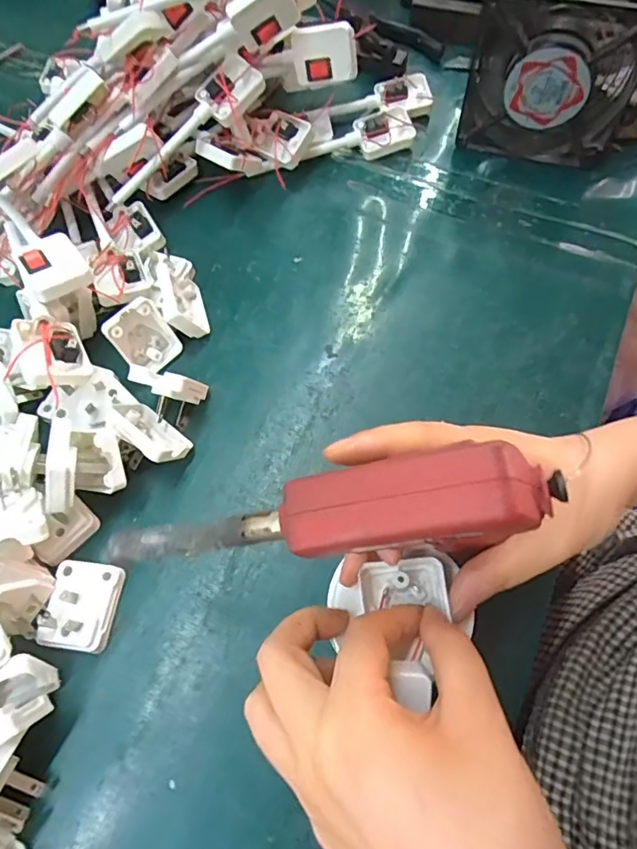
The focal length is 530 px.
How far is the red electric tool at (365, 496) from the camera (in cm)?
19.9
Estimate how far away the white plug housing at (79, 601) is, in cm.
30.1
